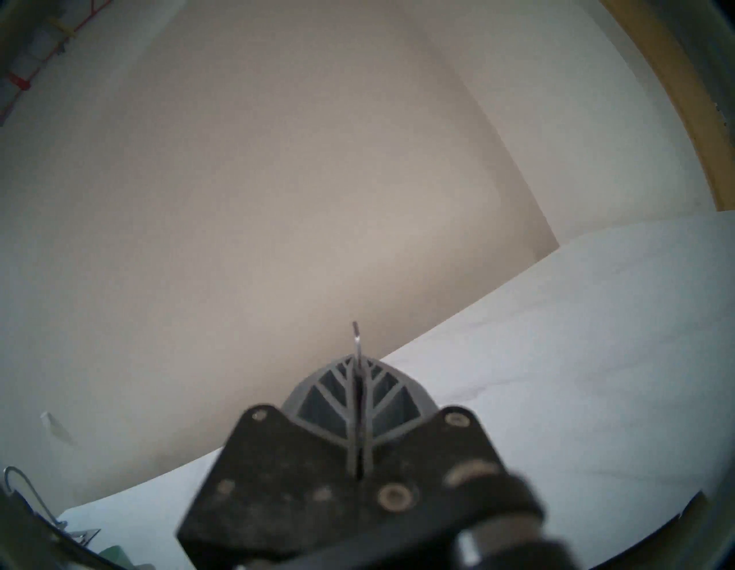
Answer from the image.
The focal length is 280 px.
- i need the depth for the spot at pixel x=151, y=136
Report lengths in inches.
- Its depth is about 32.4 inches.
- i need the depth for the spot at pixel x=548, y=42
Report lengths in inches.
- Its depth is about 21.0 inches.
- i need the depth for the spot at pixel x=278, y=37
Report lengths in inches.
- Its depth is about 32.6 inches.
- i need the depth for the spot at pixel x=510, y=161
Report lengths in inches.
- Its depth is about 35.2 inches.
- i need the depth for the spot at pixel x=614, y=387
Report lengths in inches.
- Its depth is about 9.8 inches.
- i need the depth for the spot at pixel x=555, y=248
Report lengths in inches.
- Its depth is about 35.9 inches.
